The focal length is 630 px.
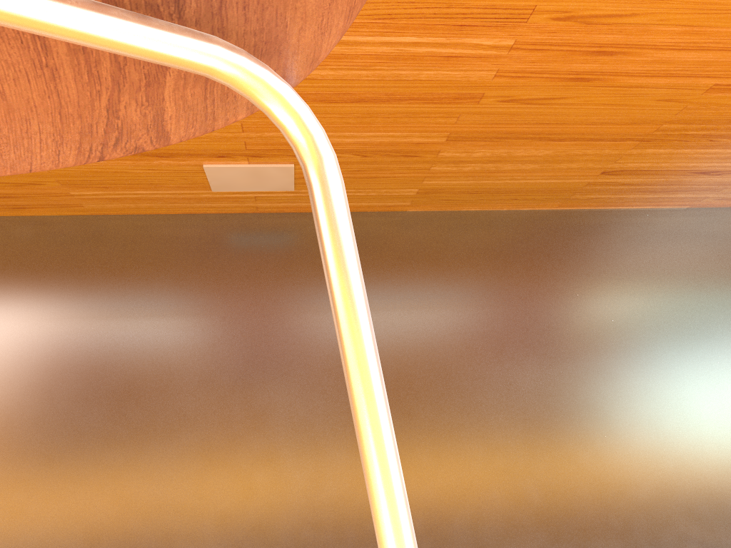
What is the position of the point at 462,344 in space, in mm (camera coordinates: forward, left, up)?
(1001, -153, -111)

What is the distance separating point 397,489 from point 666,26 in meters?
0.52

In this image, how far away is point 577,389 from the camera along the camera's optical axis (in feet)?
3.30

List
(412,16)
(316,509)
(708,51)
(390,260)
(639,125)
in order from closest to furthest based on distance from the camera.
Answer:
(412,16) → (708,51) → (639,125) → (316,509) → (390,260)

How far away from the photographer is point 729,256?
3.56ft

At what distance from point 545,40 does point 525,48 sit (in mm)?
19

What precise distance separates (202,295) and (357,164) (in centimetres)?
33

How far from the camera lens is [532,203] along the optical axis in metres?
1.03

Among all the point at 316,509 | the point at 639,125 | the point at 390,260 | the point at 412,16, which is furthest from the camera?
the point at 390,260

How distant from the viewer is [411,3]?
0.50m

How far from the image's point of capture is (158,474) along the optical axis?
0.91 meters

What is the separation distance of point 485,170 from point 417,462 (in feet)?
1.46

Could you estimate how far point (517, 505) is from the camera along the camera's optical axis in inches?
37.7

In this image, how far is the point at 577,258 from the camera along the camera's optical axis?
1053 millimetres

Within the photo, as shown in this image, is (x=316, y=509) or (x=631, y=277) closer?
(x=316, y=509)

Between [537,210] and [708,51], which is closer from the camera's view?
[708,51]

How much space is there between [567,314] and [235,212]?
0.56 meters

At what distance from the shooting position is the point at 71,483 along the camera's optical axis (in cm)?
90

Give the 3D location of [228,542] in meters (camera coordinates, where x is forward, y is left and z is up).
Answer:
(0.90, 0.19, -0.38)

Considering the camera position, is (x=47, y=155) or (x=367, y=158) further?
(x=367, y=158)

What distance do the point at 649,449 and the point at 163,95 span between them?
1.00m

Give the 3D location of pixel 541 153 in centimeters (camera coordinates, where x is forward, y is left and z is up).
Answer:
(82, -23, 16)

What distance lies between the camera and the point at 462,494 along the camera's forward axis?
952 mm
